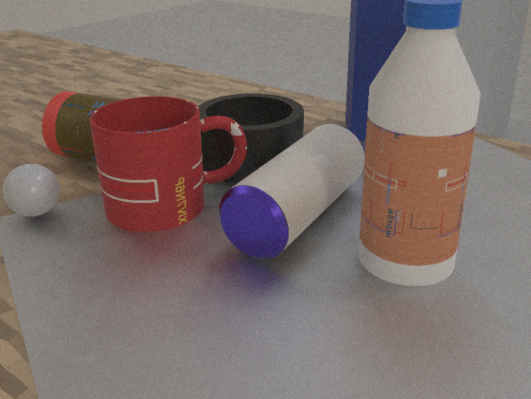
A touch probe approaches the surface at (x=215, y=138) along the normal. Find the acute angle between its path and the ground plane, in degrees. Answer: 0
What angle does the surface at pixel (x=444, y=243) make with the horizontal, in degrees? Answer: 90
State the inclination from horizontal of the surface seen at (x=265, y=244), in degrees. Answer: 90
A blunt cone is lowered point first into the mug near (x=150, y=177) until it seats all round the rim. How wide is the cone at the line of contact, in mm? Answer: 74
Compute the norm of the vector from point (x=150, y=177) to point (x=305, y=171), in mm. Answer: 107
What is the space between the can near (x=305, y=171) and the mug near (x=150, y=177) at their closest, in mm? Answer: 27
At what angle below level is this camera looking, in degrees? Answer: 28
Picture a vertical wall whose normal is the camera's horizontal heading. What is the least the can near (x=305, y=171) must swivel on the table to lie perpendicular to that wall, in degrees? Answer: 32
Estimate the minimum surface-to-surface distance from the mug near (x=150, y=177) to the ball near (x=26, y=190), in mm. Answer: 32
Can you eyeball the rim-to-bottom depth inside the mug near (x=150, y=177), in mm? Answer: 73
